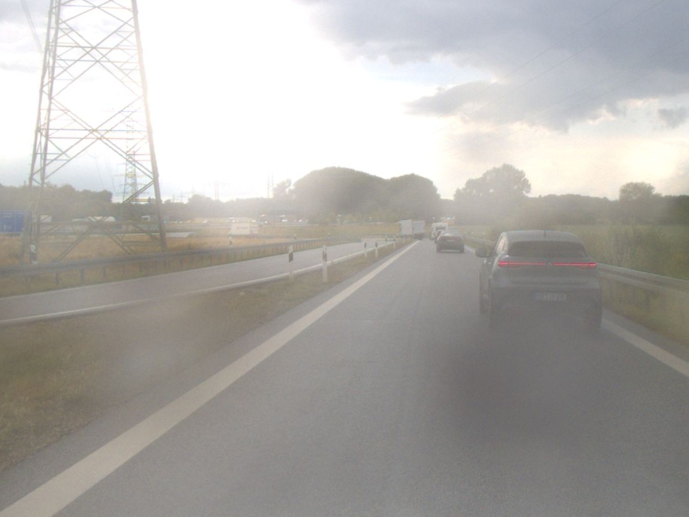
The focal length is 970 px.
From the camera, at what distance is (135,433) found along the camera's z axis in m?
7.39

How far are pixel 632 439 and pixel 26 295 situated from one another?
2371 cm

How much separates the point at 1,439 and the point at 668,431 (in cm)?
496

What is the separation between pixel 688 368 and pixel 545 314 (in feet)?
10.6

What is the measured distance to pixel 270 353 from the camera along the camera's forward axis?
39.8 feet

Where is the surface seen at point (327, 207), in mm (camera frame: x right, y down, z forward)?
(-486, -1458, 29216)

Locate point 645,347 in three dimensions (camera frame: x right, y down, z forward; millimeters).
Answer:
(4045, 1151, 12784)

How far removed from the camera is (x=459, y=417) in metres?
7.93

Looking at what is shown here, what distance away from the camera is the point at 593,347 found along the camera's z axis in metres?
13.8

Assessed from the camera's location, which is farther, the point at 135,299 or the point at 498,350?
the point at 135,299

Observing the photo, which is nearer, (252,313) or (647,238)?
(252,313)

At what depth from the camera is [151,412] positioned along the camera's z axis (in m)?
8.30

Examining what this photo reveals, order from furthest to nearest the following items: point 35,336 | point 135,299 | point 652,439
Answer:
point 135,299 → point 35,336 → point 652,439

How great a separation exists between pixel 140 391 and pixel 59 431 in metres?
1.72

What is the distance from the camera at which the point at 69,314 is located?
60.0 feet

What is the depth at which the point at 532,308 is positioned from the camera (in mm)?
13903

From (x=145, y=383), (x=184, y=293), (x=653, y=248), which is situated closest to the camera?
(x=145, y=383)

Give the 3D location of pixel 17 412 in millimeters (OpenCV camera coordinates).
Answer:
(-2697, 1211, 8351)

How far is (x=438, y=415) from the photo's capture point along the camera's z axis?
8.09 meters

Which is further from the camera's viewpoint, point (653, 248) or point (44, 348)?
point (653, 248)

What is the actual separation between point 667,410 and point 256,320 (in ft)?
32.0

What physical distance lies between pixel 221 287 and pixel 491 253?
13566 millimetres

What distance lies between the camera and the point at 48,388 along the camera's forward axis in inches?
395
